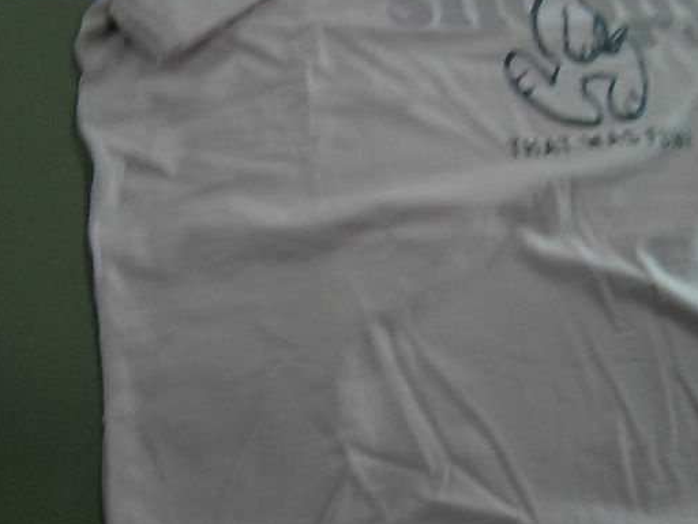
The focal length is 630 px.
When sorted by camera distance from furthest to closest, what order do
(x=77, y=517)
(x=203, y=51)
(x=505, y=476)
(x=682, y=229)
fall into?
(x=682, y=229)
(x=203, y=51)
(x=505, y=476)
(x=77, y=517)

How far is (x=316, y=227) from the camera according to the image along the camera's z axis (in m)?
0.286

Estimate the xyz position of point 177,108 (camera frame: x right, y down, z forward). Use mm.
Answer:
(-77, -69, 288)

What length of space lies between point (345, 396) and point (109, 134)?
0.504 feet

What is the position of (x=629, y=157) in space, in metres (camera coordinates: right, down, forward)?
(0.148, -0.055, 0.330)

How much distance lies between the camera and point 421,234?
295mm

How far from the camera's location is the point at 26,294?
258 millimetres

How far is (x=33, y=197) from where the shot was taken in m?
0.268

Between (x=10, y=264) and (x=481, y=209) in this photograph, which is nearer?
(x=10, y=264)

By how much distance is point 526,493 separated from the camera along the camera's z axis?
0.901ft

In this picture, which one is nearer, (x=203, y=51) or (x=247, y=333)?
(x=247, y=333)

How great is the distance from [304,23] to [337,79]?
0.034 m

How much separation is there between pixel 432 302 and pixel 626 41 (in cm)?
19.5

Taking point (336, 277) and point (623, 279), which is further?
point (623, 279)

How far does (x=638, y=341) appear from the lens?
30.4cm

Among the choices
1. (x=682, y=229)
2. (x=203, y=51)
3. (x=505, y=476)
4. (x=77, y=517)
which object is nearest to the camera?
(x=77, y=517)

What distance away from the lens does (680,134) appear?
34.2cm

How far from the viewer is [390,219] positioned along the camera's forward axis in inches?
11.57

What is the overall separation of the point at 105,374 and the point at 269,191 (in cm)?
10.2

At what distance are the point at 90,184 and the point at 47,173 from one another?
0.018 metres

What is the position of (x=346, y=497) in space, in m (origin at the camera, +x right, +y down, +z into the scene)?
(-0.001, 0.096, 0.261)

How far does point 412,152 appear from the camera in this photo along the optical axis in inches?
12.02

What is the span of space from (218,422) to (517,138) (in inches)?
7.77
